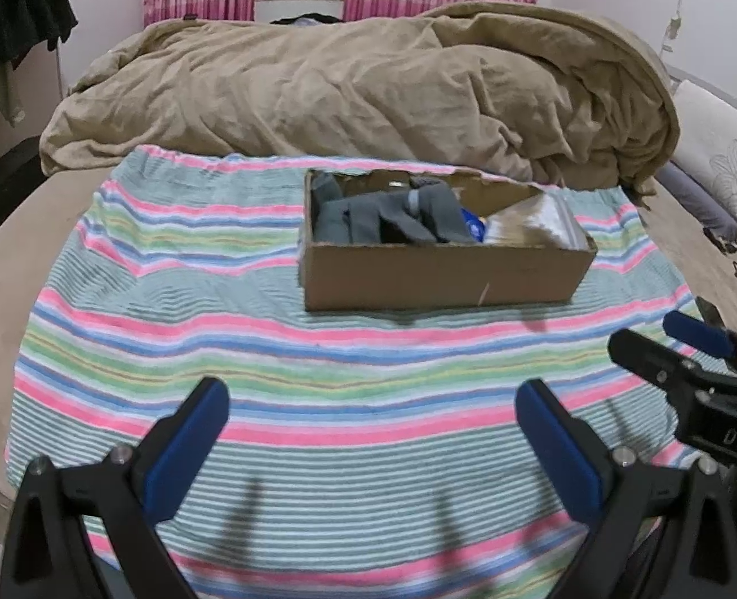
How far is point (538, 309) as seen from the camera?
298 millimetres

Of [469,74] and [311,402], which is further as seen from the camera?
[469,74]

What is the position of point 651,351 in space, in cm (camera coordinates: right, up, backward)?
(13.0, -2.6, -11.8)

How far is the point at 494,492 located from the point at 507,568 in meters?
0.058

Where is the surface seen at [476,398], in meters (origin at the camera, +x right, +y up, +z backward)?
(0.073, -0.068, -0.221)

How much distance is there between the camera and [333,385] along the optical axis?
22.6cm

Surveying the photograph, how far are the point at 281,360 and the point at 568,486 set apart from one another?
0.640 ft

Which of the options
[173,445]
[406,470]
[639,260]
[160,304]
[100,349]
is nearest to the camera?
[173,445]

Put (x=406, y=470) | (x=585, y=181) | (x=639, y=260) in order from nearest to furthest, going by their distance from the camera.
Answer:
(x=406, y=470), (x=639, y=260), (x=585, y=181)

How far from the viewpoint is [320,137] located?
44.6 centimetres

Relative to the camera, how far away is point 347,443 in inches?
7.75

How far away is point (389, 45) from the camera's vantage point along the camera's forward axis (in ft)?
1.701

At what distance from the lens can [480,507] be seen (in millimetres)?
182

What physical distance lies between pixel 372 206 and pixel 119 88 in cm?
54.6

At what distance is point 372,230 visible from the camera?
26.1 centimetres

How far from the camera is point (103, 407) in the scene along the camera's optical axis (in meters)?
0.191

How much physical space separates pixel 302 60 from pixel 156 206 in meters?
0.378

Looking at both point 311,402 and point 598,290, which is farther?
point 598,290

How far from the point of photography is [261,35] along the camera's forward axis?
54.3cm

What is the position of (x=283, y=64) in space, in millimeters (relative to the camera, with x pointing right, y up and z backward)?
(-149, 408, -489)

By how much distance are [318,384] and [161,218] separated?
271 millimetres

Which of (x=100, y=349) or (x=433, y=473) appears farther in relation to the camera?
(x=100, y=349)

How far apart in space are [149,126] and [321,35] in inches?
15.46
